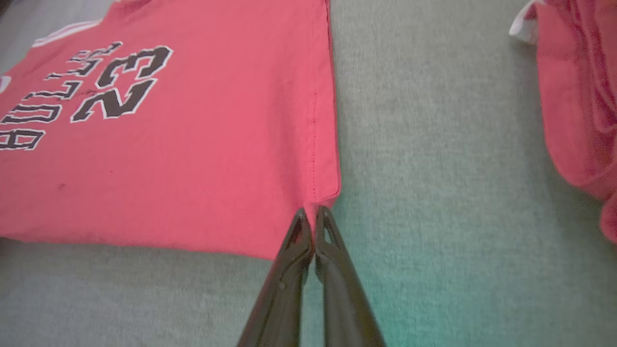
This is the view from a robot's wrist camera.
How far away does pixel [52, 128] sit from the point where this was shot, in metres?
Roughly 0.203 m from the viewpoint.
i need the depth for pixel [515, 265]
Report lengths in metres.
Estimated at 0.114 m.
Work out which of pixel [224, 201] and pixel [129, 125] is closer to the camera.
pixel [224, 201]
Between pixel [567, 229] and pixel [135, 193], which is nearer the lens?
It's pixel [567, 229].
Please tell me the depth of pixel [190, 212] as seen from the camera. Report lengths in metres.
It's roughly 0.148 m from the lens.
